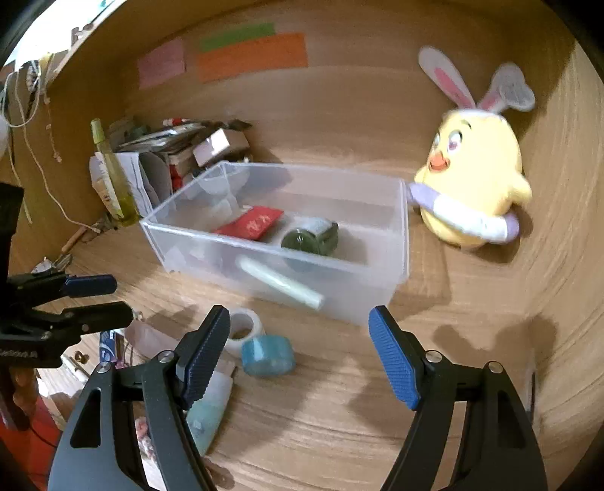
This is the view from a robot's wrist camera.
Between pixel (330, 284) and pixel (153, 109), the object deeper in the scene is pixel (153, 109).
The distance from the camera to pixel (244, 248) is 175 millimeters.
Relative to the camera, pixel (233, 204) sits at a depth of 352 millimeters.
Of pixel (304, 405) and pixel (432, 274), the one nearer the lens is pixel (304, 405).
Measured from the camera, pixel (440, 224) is 231 millimeters away.
